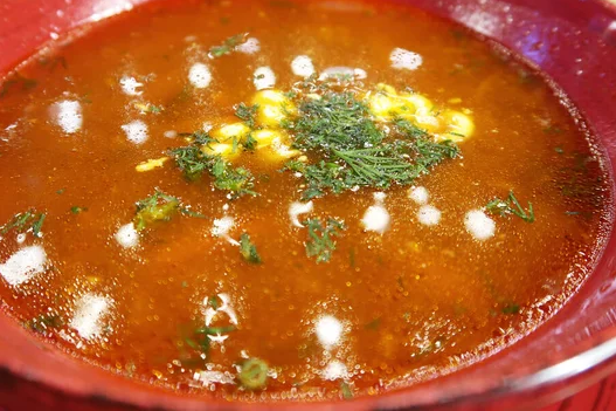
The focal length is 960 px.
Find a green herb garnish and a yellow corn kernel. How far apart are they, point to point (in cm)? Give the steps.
Green herb garnish: at (359, 145), depth ≈ 21.3 cm
Yellow corn kernel: at (272, 107), depth ≈ 22.5 cm
Difference in the image plane ≈ 2.1 cm
Depth difference = 22.5 - 21.3 = 1.2 cm
Straight-line distance = √(difference in the image plane² + depth difference²) = √(2.1² + 1.2²) = 2.4 cm
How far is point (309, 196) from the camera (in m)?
0.201
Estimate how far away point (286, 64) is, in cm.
24.0
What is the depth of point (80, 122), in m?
0.219
